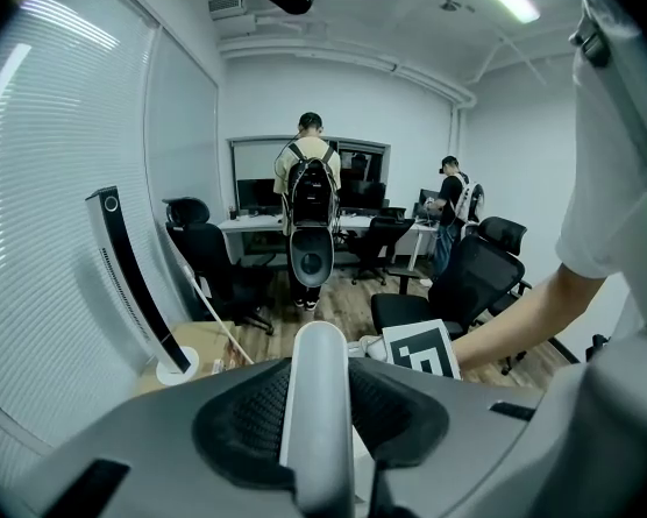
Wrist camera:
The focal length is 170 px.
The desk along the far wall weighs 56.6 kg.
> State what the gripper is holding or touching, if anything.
It isn't clear from this view that the gripper is holding anything.
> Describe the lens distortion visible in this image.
Strong wide-angle, fisheye-like distortion
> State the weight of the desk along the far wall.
The desk along the far wall weighs 56.6 kg.
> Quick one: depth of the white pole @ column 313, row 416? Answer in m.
Roughly 0.07 metres.
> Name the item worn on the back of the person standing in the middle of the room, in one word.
Backpack
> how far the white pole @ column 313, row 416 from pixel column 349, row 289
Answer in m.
Estimated: 2.08 metres.
